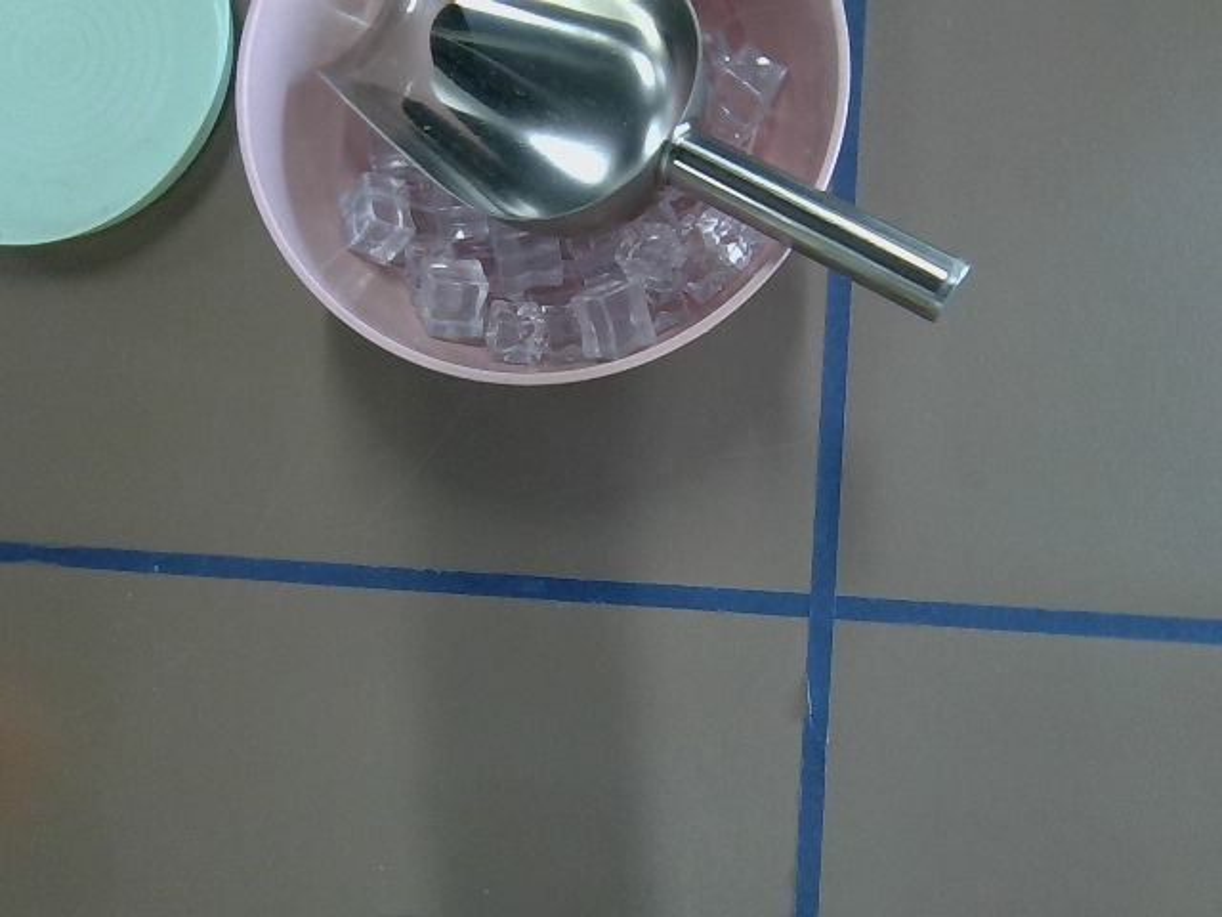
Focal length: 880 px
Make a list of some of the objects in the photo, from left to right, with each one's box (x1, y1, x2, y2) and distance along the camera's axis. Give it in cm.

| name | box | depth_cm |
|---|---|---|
| mint green plate | [0, 0, 233, 245] | 39.7 |
| pink bowl | [237, 0, 850, 384] | 32.0 |
| metal ice scoop | [319, 0, 970, 319] | 29.9 |
| clear ice cube | [340, 172, 414, 266] | 33.2 |
| clear ice cube | [367, 130, 418, 178] | 33.9 |
| clear ice cube | [401, 237, 456, 292] | 33.6 |
| clear ice cube | [412, 183, 491, 246] | 33.8 |
| clear ice cube | [414, 260, 489, 342] | 33.4 |
| clear ice cube | [485, 300, 546, 365] | 32.9 |
| clear ice cube | [491, 224, 565, 294] | 33.0 |
| clear ice cube | [542, 304, 586, 365] | 32.7 |
| clear ice cube | [561, 229, 621, 277] | 32.2 |
| clear ice cube | [571, 279, 657, 361] | 32.0 |
| clear ice cube | [615, 220, 685, 296] | 31.9 |
| clear ice cube | [638, 187, 699, 227] | 31.8 |
| clear ice cube | [649, 294, 695, 334] | 31.6 |
| clear ice cube | [685, 262, 737, 306] | 31.4 |
| clear ice cube | [693, 208, 766, 271] | 31.1 |
| clear ice cube | [703, 32, 731, 67] | 33.9 |

